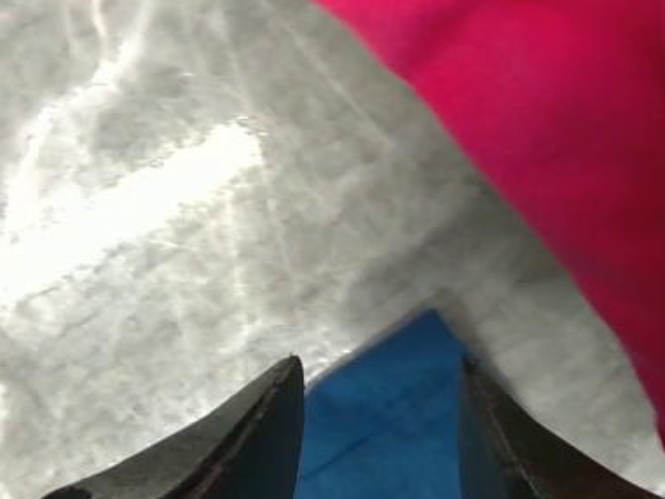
Is it the spot at (500, 7) or the spot at (137, 136) that's farther from the camera?
Answer:
The spot at (137, 136)
Range to the spot at (442, 208)? No need to be exact. Say it as you would aloud.
Answer:
One hundred sixty-five millimetres
Looking at this photo, what's the depth of the spot at (241, 255)? No need to be exact. Say it as you would aloud.
Answer:
One hundred seventy-four millimetres
Please give distance of the spot at (168, 32) from the spot at (241, 255). No need to be exact. Say it as you would aloud.
Answer:
Fifty-four millimetres
How far from the spot at (442, 208) is the spot at (500, 7)? No need to be exact. Say it as you would aloud.
Answer:
Sixty-six millimetres
How far does the camera sit from the spot at (372, 138)? No need to be exact. Say it as you would aloud.
Answer:
One hundred sixty-three millimetres
Could you estimate how far the spot at (110, 35) is from the camera? No need to be exact. Say it as you would aloud.
Answer:
One hundred sixty-five millimetres
